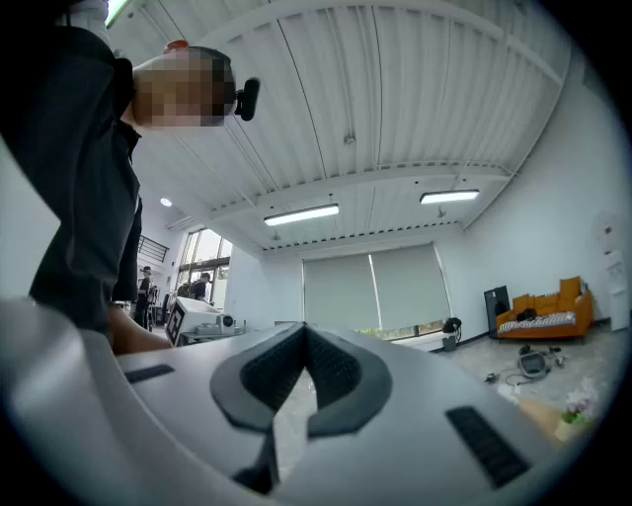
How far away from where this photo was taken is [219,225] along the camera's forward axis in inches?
102.37

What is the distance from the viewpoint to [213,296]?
4.481m

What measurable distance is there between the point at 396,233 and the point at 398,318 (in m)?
1.994

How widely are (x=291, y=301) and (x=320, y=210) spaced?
7.979ft

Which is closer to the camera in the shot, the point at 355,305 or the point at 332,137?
the point at 332,137

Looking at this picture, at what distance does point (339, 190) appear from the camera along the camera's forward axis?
6.352ft

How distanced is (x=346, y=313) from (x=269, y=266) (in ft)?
7.720

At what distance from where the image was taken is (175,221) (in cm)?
501.0

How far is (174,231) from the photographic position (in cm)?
591.6

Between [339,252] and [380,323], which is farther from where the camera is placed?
[339,252]

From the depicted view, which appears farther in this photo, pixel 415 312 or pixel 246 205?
pixel 415 312

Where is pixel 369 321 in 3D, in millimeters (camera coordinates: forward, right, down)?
(3051, 1348, 1552)

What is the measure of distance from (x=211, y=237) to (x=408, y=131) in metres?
6.613

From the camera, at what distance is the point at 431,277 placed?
2.990 meters

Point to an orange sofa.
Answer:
(548, 306)

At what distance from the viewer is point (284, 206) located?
2.484 meters

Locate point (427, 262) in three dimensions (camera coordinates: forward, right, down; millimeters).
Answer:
(3137, 2891, 248)

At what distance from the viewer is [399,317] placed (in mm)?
2904
